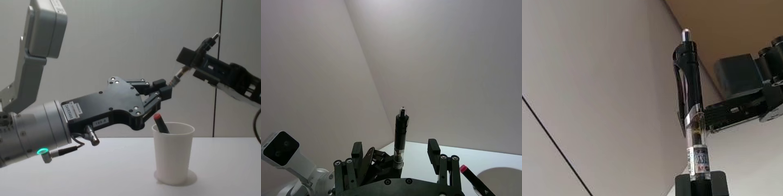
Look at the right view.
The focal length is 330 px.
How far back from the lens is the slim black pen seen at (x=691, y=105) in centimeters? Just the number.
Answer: 18.2
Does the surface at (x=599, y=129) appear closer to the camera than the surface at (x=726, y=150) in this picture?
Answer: yes
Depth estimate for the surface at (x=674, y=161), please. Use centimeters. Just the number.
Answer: 79.8
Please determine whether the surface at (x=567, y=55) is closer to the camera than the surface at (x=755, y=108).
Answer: no
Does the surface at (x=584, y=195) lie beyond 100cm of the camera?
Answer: no
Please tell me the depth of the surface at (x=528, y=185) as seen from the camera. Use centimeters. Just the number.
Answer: 54.3
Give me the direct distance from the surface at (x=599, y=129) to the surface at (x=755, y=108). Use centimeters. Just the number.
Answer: 48.8
